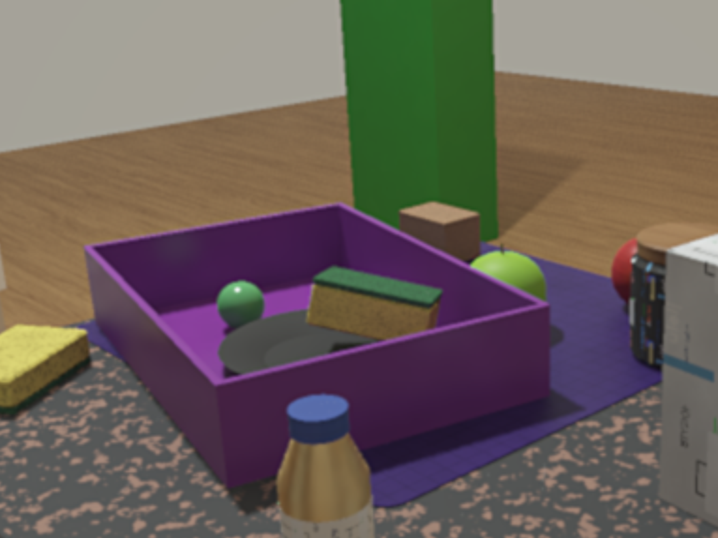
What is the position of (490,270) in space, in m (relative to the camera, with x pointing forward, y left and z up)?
(0.932, -0.113, -0.002)

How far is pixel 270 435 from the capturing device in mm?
738

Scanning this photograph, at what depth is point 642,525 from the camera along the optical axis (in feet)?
2.136

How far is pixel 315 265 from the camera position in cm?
114.2

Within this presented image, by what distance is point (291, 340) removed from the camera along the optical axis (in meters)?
0.966

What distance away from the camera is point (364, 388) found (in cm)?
76.0

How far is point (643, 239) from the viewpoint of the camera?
0.860 m

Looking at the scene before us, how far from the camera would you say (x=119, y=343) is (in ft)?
3.209

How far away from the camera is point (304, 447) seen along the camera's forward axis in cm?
54.2

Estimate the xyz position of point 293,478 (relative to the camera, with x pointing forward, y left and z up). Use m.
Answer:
(0.544, 0.032, -0.104)

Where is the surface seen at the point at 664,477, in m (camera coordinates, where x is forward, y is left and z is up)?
(0.671, -0.192, -0.131)

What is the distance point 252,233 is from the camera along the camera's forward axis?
1103mm

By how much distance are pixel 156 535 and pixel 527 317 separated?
1.001 ft
